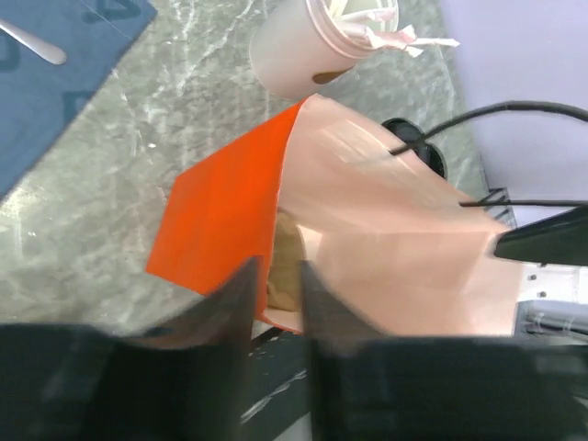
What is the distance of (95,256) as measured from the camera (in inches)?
14.14

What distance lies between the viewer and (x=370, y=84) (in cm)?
56.4

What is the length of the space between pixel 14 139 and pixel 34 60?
0.079m

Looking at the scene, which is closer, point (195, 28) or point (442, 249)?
point (442, 249)

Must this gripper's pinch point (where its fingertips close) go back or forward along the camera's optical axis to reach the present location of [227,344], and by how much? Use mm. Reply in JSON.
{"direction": "back", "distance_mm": 81}

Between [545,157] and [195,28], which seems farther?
[545,157]

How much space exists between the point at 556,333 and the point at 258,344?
2.108ft

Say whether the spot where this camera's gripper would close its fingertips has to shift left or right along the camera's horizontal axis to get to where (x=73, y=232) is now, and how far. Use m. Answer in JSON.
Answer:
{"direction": "left", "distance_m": 0.210}

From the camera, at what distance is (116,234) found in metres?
0.370

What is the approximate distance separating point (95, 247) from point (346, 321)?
13.67 inches

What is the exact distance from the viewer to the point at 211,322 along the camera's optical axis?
0.267 feet

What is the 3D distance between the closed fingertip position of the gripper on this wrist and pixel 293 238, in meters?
0.285

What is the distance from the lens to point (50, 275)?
1.111 feet

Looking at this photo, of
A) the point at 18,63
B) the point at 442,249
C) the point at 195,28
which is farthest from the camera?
the point at 195,28

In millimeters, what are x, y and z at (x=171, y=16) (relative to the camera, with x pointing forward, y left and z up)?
(407, 139, 235)

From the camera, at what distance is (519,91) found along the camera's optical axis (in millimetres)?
652

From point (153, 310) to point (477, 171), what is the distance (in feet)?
2.088

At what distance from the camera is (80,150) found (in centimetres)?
35.5

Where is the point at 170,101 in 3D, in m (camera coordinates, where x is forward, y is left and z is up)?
(0.403, 0.138, 0.137)

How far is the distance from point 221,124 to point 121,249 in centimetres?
18.4

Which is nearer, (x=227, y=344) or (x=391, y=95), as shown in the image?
(x=227, y=344)

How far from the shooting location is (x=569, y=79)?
1.928 feet

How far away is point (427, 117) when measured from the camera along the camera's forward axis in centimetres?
63.3

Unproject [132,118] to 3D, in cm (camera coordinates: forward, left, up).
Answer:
(38.2, 17.1, 11.2)

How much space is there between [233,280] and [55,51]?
0.364m

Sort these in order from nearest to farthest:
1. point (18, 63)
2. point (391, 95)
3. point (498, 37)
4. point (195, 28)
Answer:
point (18, 63) < point (195, 28) < point (391, 95) < point (498, 37)

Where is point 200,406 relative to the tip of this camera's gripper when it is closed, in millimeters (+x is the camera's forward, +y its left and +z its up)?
(-90, 9, -13)
